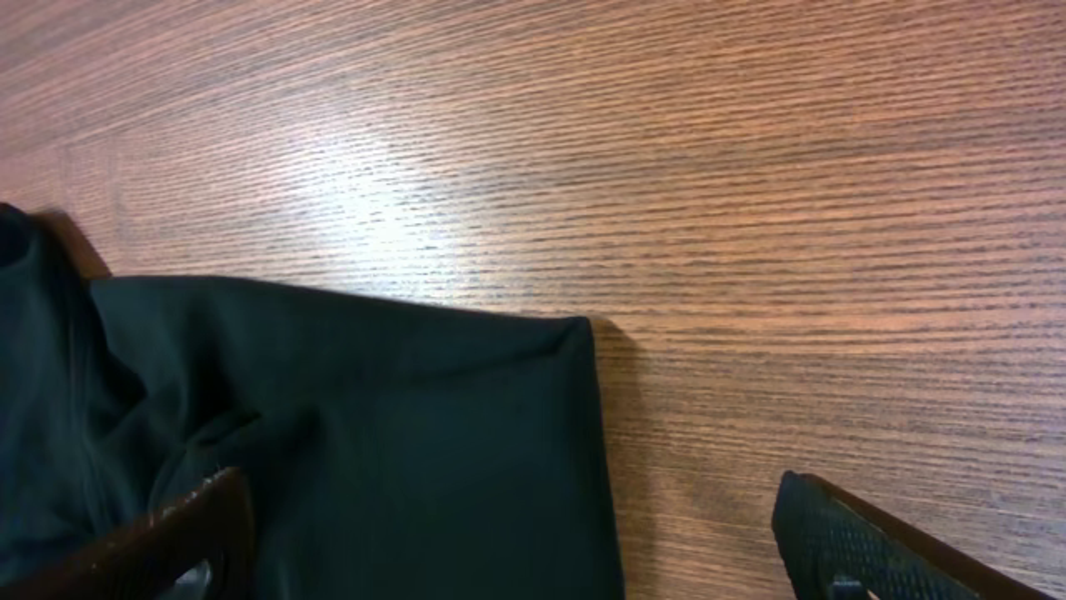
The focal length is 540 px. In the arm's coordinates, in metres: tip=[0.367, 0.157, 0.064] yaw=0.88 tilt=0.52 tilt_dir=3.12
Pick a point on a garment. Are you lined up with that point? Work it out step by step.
Garment: pixel (402, 415)
Spot straight below the gripper: (610, 406)
Gap right in the image: about -0.072 m
Gap up in the image: about -0.009 m
Image right, in the arm's axes = (cos(yaw), sin(yaw)) = (cos(0.88), sin(0.88)) = (0.637, 0.771)
Image up, in the arm's axes = (-sin(yaw), cos(yaw)) = (-0.771, 0.637)
Move = gap right * image right + gap up * image up = -0.072 * (0.637, 0.771) + (-0.009) * (-0.771, 0.637) = (-0.039, -0.061) m
Goal = tip + move = (0.367, 0.157) + (-0.039, -0.061) = (0.328, 0.096) m
Distance to move = sqrt((-0.039)^2 + (-0.061)^2) = 0.072 m
Lined up (within 0.02 m)? 0.072 >= 0.02, so no
